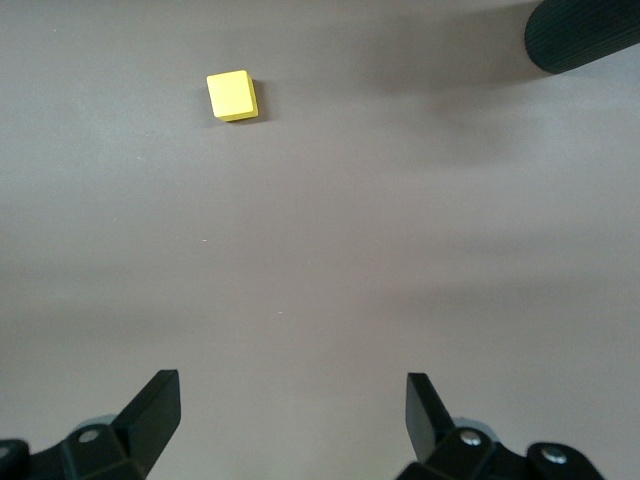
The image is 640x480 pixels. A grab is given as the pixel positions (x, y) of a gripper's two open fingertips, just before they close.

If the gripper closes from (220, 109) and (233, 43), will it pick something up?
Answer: No

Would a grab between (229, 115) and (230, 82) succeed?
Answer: No

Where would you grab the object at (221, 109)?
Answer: [[209, 102], [263, 95]]

